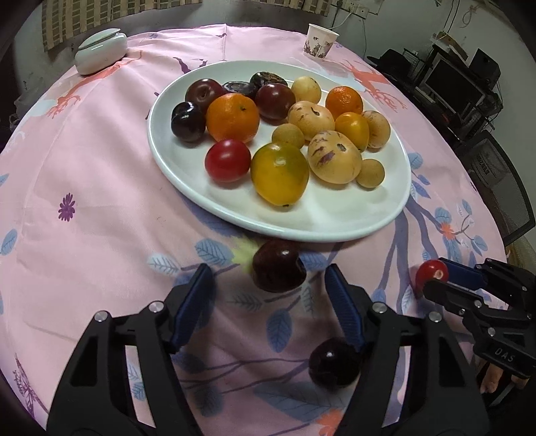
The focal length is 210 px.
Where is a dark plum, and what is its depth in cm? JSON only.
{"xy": [279, 266], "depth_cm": 10.6}
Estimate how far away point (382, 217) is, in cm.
13.0
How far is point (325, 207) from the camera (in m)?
0.15
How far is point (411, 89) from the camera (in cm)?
75.4
